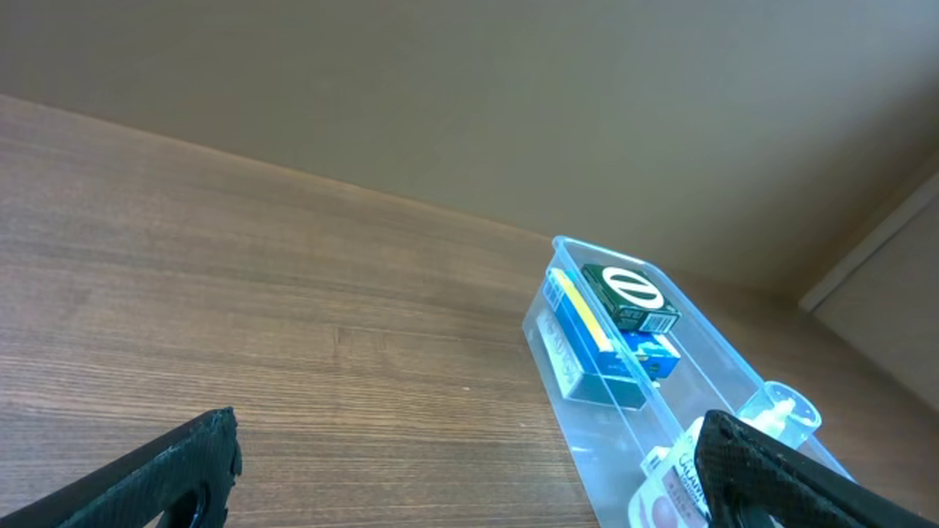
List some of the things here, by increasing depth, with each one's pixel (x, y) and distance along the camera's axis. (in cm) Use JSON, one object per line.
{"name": "white bottle", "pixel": [672, 494], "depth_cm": 26.0}
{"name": "clear plastic bin", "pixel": [608, 443], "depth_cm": 31.8}
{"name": "blue and yellow box", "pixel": [658, 357], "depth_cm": 38.6}
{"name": "dark green box", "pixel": [631, 299], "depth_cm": 38.6}

